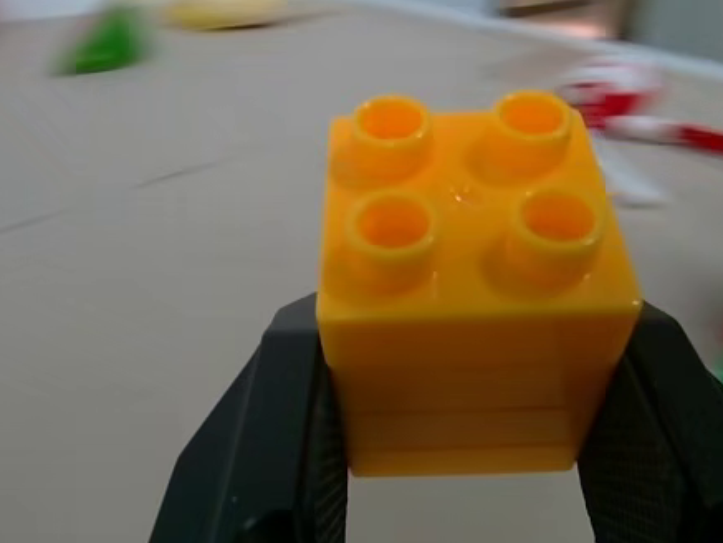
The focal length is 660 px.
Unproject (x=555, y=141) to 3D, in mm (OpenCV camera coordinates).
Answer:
(23, -16, 76)

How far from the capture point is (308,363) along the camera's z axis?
73mm

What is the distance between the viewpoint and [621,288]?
0.219 ft

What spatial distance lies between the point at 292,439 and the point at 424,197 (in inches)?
1.25

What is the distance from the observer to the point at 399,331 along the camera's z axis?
0.068 m

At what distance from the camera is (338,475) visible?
77 mm

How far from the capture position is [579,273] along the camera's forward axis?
0.219 ft

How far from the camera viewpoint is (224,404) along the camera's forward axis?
0.070 m

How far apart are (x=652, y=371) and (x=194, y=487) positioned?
48mm

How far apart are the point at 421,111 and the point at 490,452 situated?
45mm

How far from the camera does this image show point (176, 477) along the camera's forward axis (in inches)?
2.48

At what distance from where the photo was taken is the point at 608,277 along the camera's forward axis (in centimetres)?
6.8

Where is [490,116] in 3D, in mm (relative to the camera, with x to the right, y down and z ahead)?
(16, -19, 79)

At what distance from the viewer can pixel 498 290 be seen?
0.068 m

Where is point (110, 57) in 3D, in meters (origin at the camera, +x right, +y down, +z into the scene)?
(-0.203, -0.174, 0.535)

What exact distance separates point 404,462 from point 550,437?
0.064 feet
